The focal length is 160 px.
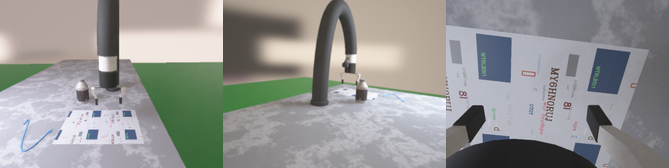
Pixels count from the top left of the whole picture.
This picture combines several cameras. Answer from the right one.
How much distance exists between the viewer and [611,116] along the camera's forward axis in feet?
0.69

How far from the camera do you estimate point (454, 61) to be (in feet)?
0.57

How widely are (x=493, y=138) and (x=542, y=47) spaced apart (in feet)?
0.47

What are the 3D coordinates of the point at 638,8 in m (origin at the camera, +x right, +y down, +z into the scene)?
(0.081, -0.077, 0.167)

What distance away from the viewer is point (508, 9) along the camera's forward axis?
6.32 inches

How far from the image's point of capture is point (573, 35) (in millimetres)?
173

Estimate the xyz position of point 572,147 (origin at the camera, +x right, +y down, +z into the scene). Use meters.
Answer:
(0.021, 0.094, 0.226)

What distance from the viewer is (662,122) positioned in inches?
8.59

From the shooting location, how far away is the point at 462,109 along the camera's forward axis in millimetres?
196

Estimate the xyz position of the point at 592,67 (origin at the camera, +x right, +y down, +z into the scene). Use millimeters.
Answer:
(40, -19, 186)

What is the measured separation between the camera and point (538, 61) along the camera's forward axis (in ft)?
0.59

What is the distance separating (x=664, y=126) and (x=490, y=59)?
0.24 m

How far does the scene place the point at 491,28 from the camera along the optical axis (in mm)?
166

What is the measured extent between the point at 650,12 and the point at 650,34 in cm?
2.2

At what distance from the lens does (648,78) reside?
19.5 cm

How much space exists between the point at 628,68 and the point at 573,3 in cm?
9.6

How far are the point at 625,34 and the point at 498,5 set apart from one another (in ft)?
0.45
